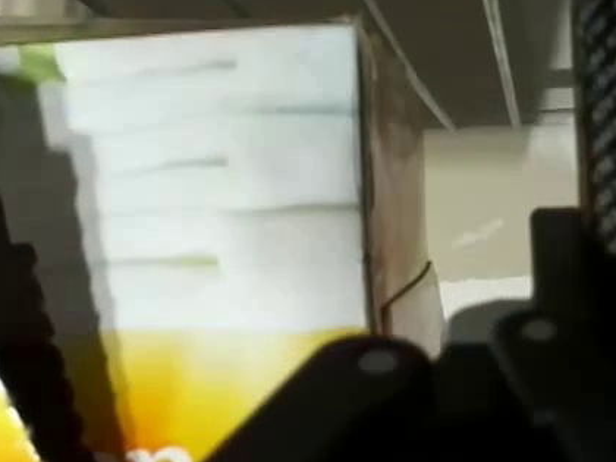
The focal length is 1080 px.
The spot at (x=329, y=46) has a depth from the camera of 176 millimetres.
The camera sees the spot at (x=187, y=244) at a depth of 180 millimetres.
The spot at (x=248, y=360) lies at roughly 178 millimetres from the camera.
In the real scene, the spot at (x=187, y=244) and the spot at (x=248, y=360) are separated by 21 millimetres, point to point.
The distance from the spot at (x=329, y=46) to the spot at (x=255, y=357) is 51 millimetres.
The real-world distance between the spot at (x=78, y=217) and the spot at (x=185, y=19) is approximately 38 millimetres.
